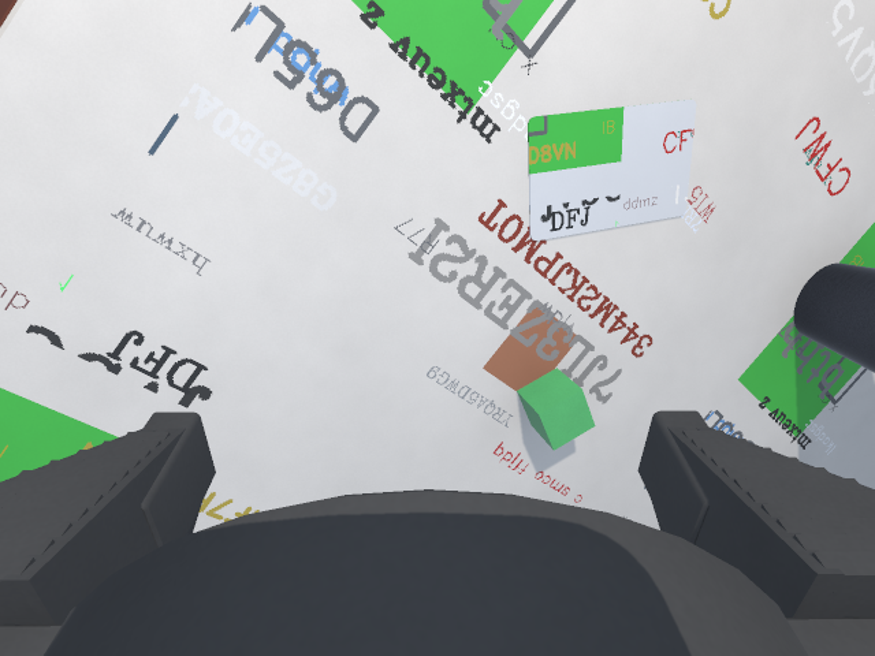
**How much must you move, and which ways, to put your fingers on the card at (609, 167)?**
The TCP reaches the card at (609, 167) after a tool-frame translation of 8.3 centimeters right, 1.4 centimeters up and 16.8 centimeters forward.

**How far forward until the jaws are level with the cube at (557, 407)?**
Depth-wise, along the approach, the cube at (557, 407) lies in front of the fingers by 12.0 centimeters.

**Robot hand: nearer to pixel (866, 209) or to pixel (514, 308)?**
Given pixel (866, 209) and pixel (514, 308), the closer one to the gripper is pixel (514, 308).

**What's the depth of pixel (51, 275) in this frame?**
The depth of pixel (51, 275) is 19.4 centimeters.

**Horizontally speaking, is pixel (51, 275) right of the tool tip?**
no

